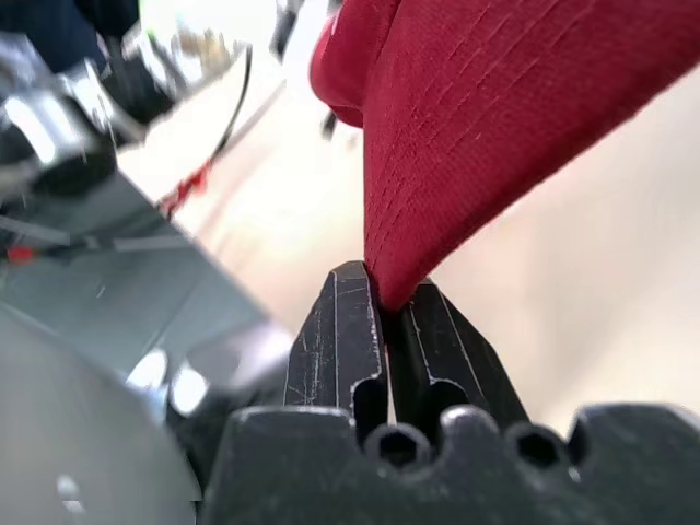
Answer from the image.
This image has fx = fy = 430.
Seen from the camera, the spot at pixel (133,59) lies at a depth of 326 mm.
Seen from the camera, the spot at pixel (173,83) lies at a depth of 337 mm.
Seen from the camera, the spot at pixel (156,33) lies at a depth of 323 mm.
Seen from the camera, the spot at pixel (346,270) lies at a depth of 83 mm.
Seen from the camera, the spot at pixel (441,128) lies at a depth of 65 mm.
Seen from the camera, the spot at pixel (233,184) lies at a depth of 411 mm.
